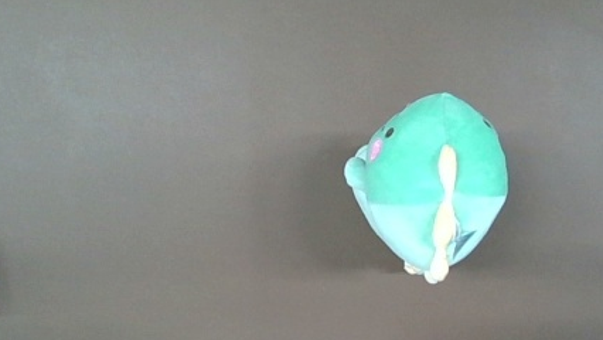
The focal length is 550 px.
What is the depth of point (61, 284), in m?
0.56
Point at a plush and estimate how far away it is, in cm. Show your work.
Location: (426, 179)
Edge pixels: (379, 236), (490, 124)
Size in pixels = sqrt((490 - 379)^2 + (236 - 124)^2) = 158 px
Physical size ≈ 11.1 cm
Depth = focal length * physical size / size in pixels = 550 * 11.1 / 158 = 38.6 cm
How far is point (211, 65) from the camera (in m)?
0.53
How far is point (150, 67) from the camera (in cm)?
52.9
